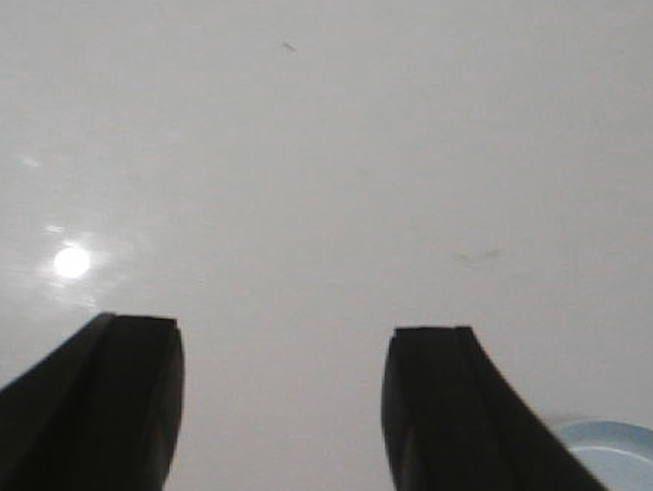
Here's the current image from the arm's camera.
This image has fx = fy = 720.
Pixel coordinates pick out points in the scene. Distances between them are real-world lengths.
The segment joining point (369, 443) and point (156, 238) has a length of 7.8 inches.
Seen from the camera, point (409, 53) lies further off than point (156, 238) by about 3.3 inches.
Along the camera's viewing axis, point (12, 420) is 3.2 inches out.
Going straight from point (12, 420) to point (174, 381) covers 1.1 inches.
